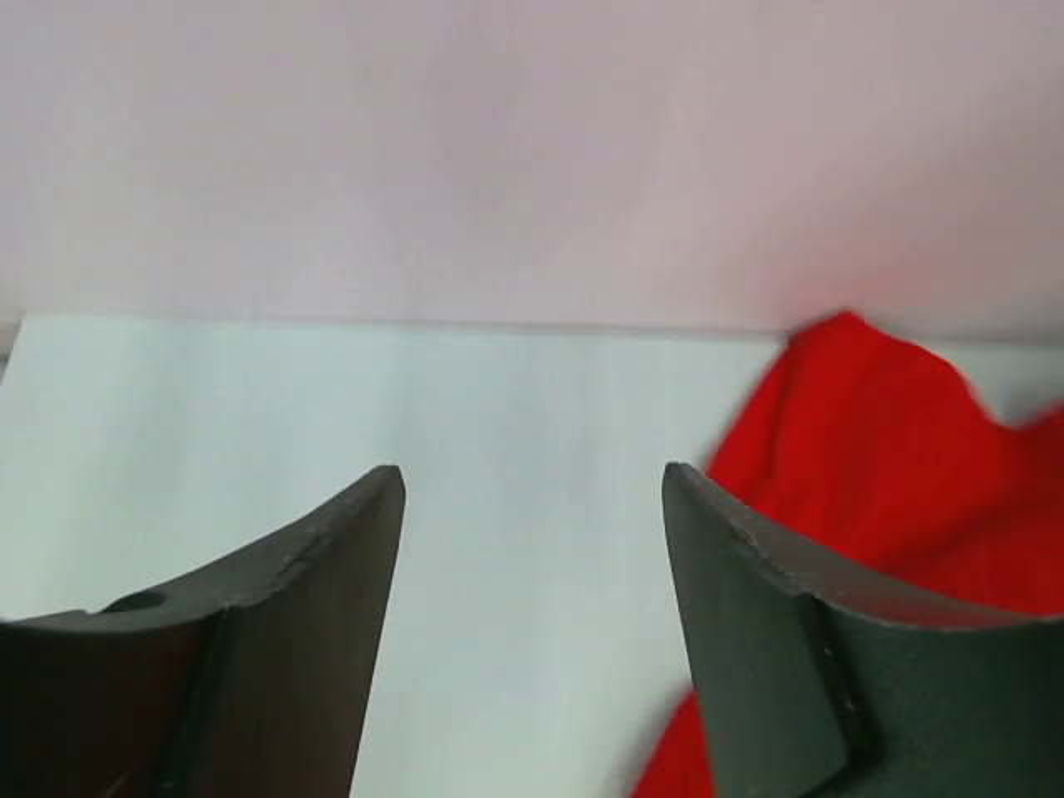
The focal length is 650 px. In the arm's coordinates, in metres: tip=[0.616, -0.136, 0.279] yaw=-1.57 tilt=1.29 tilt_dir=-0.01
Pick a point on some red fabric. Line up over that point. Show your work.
Red fabric: pixel (862, 444)
Going straight down, the gripper lands at: (521, 594)
Error right in the picture ~ 0.220 m
Error up in the picture ~ 0.091 m
Picture right, in the arm's axes = (cos(yaw), sin(yaw)) = (cos(-1.57), sin(-1.57)) = (0.001, -1.000)
Picture up, in the arm's axes = (-sin(yaw), cos(yaw)) = (1.000, 0.001)
Move = error right * picture right + error up * picture up = 0.220 * (0.001, -1.000) + 0.091 * (1.000, 0.001) = (0.091, -0.220) m
New position = tip + move = (0.616, -0.136) + (0.091, -0.220) = (0.707, -0.356) m
Length of the move = sqrt(0.091**2 + (-0.220)**2) = 0.238 m
Lined up already (within 0.02 m)? 0.238 >= 0.02, so no
